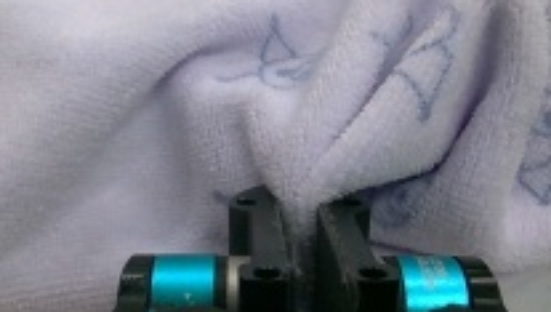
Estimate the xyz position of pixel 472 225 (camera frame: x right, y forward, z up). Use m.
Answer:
(0.035, 0.105, -0.012)

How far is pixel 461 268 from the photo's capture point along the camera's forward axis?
85 millimetres

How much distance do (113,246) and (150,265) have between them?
18 millimetres

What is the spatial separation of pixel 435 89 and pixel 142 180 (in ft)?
0.17

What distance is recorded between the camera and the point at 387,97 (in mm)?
101

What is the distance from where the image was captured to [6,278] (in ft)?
0.29

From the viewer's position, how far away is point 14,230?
3.52 inches

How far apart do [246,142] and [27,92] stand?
3.8 centimetres

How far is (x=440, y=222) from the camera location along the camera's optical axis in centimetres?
10.7

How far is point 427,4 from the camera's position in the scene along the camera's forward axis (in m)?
0.13

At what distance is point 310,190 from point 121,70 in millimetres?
38

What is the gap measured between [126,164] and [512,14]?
0.07 metres

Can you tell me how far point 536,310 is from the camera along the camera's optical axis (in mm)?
137

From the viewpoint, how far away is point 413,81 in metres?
0.10

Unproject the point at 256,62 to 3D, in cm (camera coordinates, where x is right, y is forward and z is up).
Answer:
(-0.4, 11.4, 1.8)

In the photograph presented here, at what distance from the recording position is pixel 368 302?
0.08 m

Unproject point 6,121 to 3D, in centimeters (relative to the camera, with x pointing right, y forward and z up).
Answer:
(-4.3, 9.0, 0.6)
